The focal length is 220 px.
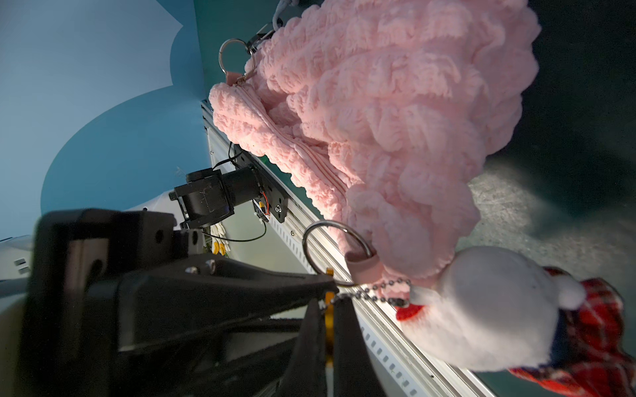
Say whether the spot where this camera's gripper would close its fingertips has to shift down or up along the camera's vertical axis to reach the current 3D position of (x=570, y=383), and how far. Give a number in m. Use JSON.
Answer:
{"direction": "down", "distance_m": 0.028}

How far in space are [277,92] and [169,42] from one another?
0.492m

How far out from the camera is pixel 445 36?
8.7 centimetres

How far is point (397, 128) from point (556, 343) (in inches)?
4.27

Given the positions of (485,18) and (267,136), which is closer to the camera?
(485,18)

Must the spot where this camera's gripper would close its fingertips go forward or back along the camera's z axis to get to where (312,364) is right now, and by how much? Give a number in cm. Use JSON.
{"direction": "back", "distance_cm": 3.5}

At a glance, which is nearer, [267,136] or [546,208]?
[546,208]

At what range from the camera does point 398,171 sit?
3.93 inches

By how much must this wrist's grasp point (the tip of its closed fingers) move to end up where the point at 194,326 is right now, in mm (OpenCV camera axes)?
(-49, 0, -7)

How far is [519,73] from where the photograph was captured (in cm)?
9.6

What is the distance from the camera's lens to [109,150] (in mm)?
576

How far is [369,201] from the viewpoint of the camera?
101mm

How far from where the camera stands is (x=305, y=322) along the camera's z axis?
0.253 feet

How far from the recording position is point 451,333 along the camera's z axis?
0.104 m

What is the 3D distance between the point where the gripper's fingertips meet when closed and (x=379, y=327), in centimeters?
25.2

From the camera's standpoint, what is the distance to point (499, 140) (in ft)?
0.351

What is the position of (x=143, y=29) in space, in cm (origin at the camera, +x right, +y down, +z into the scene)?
(-37.0, -31.7, 47.0)

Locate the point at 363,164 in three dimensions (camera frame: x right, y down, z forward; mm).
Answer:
(23, -12, 112)

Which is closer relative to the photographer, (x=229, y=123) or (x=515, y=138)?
(x=515, y=138)

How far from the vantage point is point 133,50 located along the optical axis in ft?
1.583

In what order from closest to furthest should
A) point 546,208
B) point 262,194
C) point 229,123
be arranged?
1. point 546,208
2. point 229,123
3. point 262,194

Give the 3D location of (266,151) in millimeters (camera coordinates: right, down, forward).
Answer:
(-47, -33, 207)

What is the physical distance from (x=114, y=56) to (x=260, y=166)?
388 mm

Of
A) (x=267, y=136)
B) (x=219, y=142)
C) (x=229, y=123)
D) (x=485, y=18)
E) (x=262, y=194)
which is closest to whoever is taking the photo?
(x=485, y=18)

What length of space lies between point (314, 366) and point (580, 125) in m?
0.176

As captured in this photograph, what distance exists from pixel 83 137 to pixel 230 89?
1.829ft

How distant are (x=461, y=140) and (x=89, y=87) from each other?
700 millimetres
